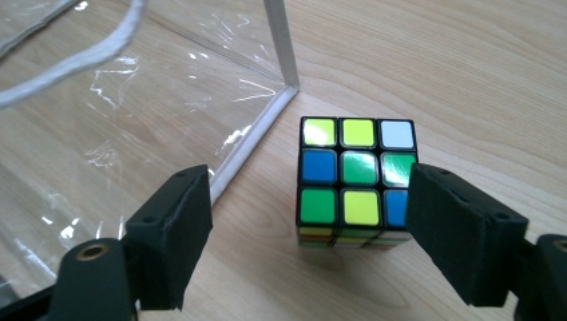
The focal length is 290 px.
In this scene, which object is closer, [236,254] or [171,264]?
[171,264]

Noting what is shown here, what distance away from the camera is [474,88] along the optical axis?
0.217 meters

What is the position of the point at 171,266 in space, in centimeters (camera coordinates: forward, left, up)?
(6.7, 2.6, -2.5)

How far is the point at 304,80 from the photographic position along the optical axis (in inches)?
8.94

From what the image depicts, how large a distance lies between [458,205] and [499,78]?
0.205m

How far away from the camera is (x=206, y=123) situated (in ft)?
0.705

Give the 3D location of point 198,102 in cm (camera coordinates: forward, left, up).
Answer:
(22.3, 6.5, 4.4)

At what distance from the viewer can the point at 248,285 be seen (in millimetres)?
169

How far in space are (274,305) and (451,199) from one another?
125 mm

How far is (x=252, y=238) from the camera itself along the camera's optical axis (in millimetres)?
180

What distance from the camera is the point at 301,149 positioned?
140 millimetres

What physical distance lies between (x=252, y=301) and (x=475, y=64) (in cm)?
23.6

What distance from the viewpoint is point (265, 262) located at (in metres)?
0.174

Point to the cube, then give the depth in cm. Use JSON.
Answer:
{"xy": [355, 178], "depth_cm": 13.3}

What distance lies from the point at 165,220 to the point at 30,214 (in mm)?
192

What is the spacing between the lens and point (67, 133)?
21.8 centimetres

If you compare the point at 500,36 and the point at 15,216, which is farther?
the point at 500,36

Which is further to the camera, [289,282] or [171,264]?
[289,282]
